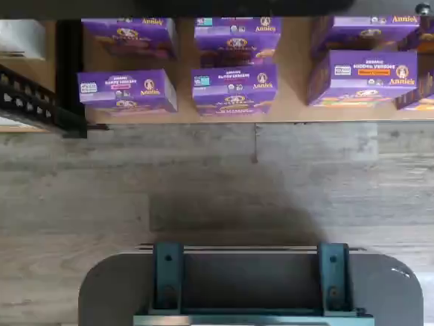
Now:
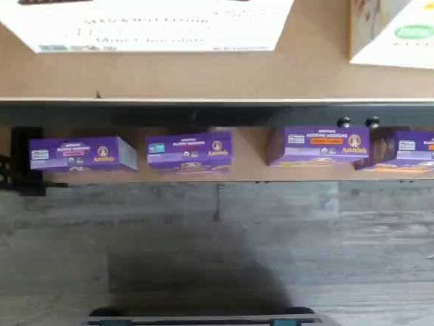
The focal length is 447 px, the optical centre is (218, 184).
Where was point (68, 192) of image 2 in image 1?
[108, 135]
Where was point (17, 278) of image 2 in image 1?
[62, 218]
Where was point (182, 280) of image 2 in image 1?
[220, 220]
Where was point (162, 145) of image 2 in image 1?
[207, 78]
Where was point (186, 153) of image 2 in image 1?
[231, 86]
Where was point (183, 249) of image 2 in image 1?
[221, 191]
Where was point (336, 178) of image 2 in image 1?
[377, 119]
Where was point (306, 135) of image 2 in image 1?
[353, 66]
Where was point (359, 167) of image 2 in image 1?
[401, 106]
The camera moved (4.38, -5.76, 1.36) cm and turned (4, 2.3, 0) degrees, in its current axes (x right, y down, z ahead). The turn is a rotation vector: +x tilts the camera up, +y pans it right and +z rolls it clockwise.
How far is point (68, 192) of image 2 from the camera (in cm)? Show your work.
Match in image 1: (108, 135)
Lens distortion: small
Corrected for the turn = (108, 135) rotated by (-4, -2.3, 0) degrees = (89, 166)
Shift in y = 166 - 192 = -26 px
Pixels from centre = 166 - 184 = -18 px
Depth = (focal length · move down - pixels from centre · move ahead) / shift = (447 · (-5.76) - (-18) · 1.36) / (-26) = (-2574.72 - (-24.48)) / (-26) = -2550.24 / (-26) = 98.1 cm
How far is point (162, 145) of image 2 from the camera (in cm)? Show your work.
Match in image 1: (207, 78)
Lens distortion: small
Corrected for the turn = (207, 78) rotated by (-4, -2.3, 0) degrees = (189, 110)
Shift in y = 110 - 145 = -35 px
Pixels from centre = 110 - 184 = -74 px
Depth = (focal length · move down - pixels from centre · move ahead) / shift = (447 · (-5.76) - (-74) · 1.36) / (-35) = (-2574.72 - (-100.64)) / (-35) = -2474.08 / (-35) = 70.7 cm
